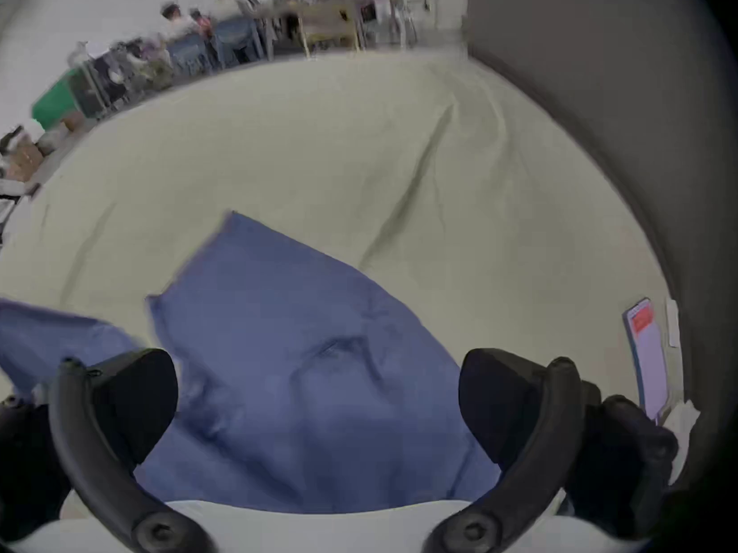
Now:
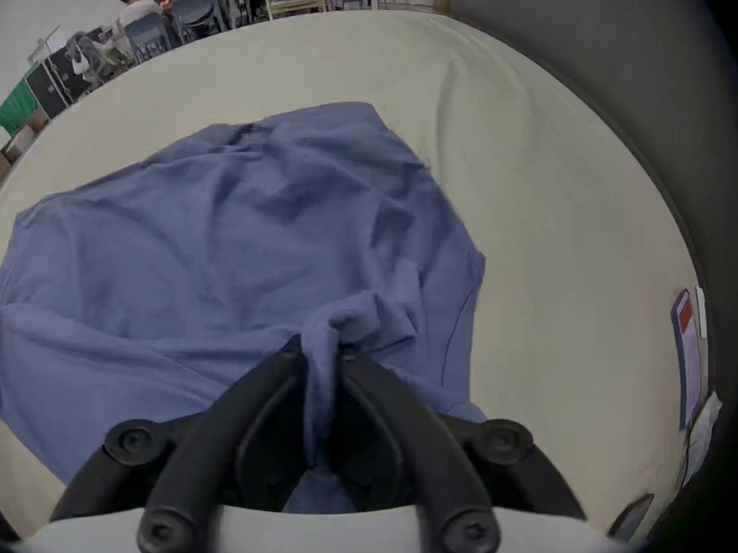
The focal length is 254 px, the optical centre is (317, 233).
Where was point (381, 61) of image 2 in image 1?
[391, 111]
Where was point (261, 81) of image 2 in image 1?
[297, 123]
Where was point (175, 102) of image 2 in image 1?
[228, 132]
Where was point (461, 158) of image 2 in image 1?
[432, 193]
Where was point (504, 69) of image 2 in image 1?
[497, 113]
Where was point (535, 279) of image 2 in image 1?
[469, 274]
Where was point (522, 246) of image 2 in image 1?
[463, 253]
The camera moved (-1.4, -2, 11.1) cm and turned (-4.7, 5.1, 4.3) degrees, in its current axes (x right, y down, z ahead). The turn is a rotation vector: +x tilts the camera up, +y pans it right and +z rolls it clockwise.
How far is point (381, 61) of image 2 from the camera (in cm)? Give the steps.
Match in image 1: (391, 111)
Lens distortion: too large to triangulate
Depth by eye ≈ 32.9 cm
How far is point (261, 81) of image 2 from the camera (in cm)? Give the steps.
Match in image 1: (297, 123)
Lens distortion: too large to triangulate
Depth by eye ≈ 32.9 cm
